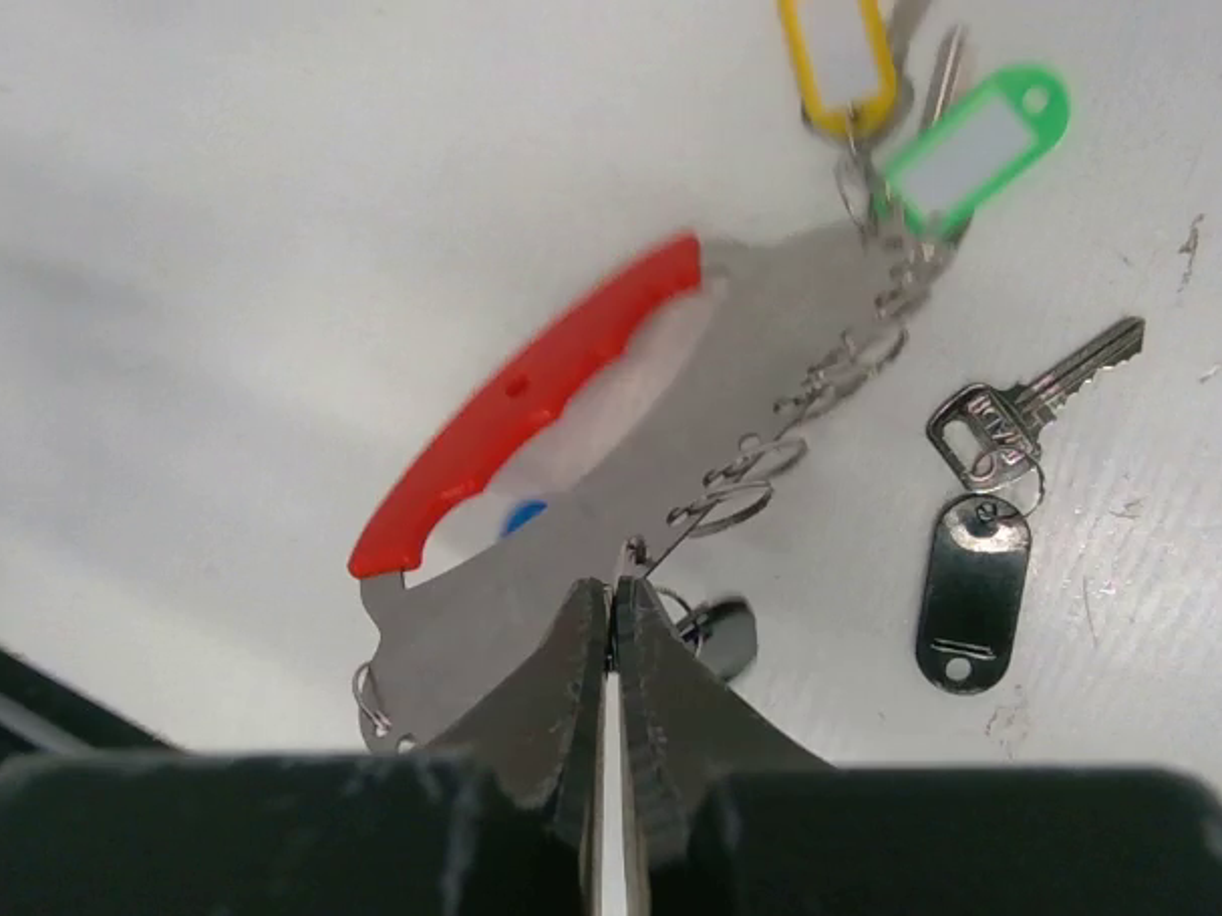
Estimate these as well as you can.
> With x growing to the right, is centre_x minus the black-headed key at <975, 590>'s x greater than zero?
no
> If objects were handed over in order from the top of the image to the bottom, which of the black-headed key at <975, 590> or the green-headed key at <975, 131> would be handed over last?
the black-headed key
